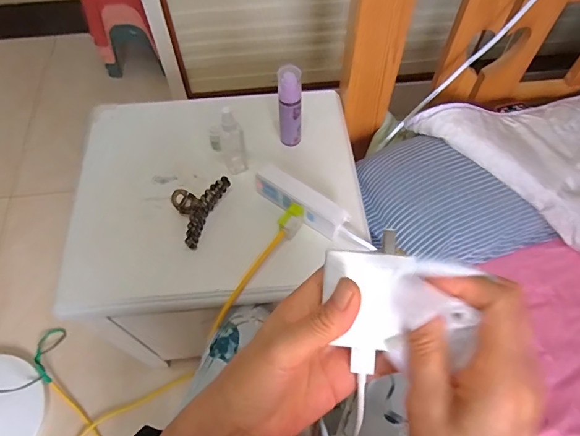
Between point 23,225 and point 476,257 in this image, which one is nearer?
point 476,257

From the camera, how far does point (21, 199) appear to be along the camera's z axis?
4.059 feet

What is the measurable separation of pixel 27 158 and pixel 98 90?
0.348 metres

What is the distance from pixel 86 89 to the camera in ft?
4.683

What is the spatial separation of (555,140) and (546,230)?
164mm

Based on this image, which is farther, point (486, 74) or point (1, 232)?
point (1, 232)

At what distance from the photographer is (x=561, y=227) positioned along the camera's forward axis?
0.719m

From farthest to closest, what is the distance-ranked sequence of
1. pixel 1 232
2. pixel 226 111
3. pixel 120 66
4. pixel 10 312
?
pixel 120 66 > pixel 1 232 > pixel 10 312 > pixel 226 111

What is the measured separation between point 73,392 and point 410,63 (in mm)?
1285

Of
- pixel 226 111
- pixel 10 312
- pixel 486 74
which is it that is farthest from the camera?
pixel 10 312

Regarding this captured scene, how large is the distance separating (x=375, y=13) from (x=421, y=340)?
557 mm

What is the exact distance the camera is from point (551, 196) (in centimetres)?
69.8

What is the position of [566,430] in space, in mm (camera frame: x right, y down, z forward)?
(403, 310, 606)

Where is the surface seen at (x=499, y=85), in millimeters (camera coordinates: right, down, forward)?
(403, -254, 800)

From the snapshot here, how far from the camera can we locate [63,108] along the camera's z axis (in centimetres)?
138.2

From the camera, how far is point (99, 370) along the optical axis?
1059mm

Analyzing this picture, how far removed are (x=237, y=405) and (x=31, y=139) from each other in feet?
4.368

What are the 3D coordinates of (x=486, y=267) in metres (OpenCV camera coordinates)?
(0.337, 0.084, 0.712)

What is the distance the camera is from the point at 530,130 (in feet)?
2.479

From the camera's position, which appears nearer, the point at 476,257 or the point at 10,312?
the point at 476,257

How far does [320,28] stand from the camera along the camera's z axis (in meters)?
1.108

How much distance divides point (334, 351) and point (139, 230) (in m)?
0.503

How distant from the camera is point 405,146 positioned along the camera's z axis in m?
0.790
